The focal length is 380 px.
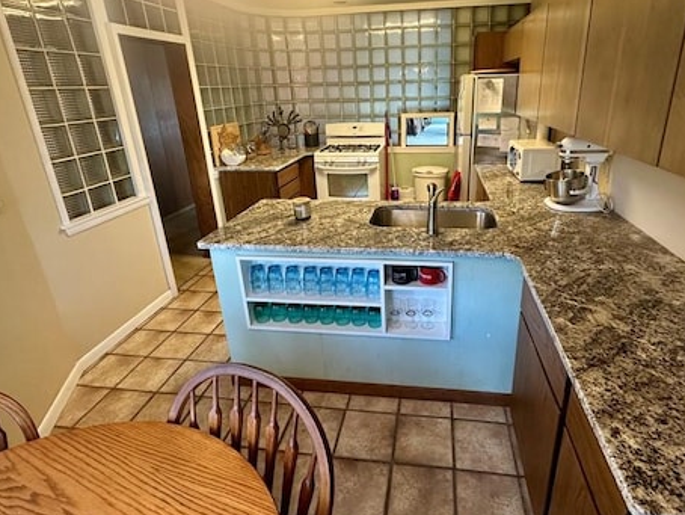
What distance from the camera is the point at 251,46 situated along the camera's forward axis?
4.36 metres

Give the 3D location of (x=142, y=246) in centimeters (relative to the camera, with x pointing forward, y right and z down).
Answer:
(294, -143, -10)

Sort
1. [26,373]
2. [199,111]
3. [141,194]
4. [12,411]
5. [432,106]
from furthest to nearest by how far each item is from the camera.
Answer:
1. [432,106]
2. [199,111]
3. [141,194]
4. [26,373]
5. [12,411]

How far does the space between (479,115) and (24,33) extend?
10.8 feet

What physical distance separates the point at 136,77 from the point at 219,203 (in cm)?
202

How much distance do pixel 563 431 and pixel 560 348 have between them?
249 millimetres

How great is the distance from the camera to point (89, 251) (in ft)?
8.27

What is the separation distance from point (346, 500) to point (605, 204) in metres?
1.92

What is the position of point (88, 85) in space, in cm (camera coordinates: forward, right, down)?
(244, -156, -109)

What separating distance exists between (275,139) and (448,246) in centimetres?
371

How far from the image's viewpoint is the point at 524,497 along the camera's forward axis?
1.54 m

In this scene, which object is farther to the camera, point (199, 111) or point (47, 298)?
point (199, 111)

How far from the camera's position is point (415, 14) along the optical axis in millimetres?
3948

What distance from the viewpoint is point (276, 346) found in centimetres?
211

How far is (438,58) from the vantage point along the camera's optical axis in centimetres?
407

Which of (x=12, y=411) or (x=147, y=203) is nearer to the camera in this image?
(x=12, y=411)

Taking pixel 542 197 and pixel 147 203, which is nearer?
pixel 542 197

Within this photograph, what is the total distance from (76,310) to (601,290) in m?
2.73

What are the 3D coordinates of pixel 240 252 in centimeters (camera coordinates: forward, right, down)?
(189, -47, -4)

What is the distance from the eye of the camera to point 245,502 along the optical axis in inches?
36.0

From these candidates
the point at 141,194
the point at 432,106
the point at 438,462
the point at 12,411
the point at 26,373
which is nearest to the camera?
the point at 12,411

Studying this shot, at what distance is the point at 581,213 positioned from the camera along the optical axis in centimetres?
191

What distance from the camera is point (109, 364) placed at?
257 cm
